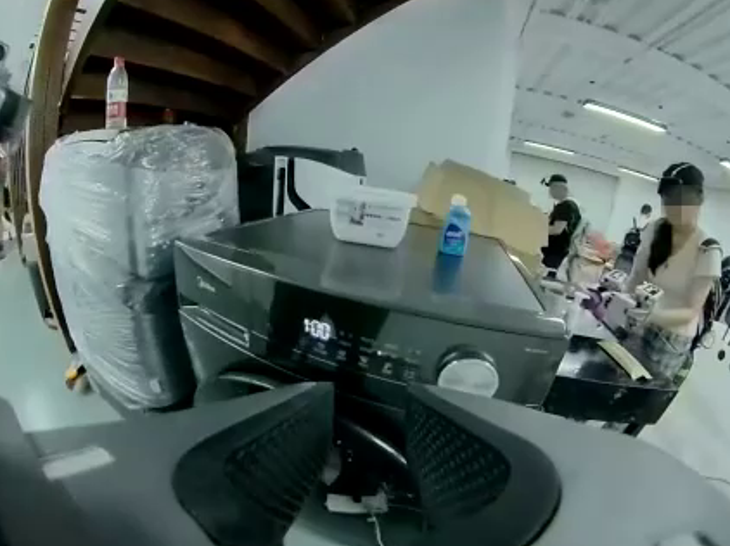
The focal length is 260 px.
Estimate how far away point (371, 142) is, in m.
1.599
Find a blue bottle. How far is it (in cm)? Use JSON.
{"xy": [455, 227], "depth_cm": 47.3}
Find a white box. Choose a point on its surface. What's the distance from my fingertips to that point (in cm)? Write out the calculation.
Where the fingertips would meet: pixel (351, 382), depth ≈ 10.7 cm
White box: pixel (371, 216), depth ≈ 46.5 cm
Forward = object depth − fingertip depth = 46.5 − 10.7 = 35.8 cm
Right of the fingertips ≈ 1.2 cm
Down from the fingertips ≈ -13.1 cm
Straight-line distance = √(forward² + right² + down²) = √(35.8² + 1.2² + (-13.1)²) = 38.1 cm
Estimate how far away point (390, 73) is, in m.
1.428
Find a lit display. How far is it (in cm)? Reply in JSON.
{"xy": [319, 330], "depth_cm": 30.4}
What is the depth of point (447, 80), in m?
1.373
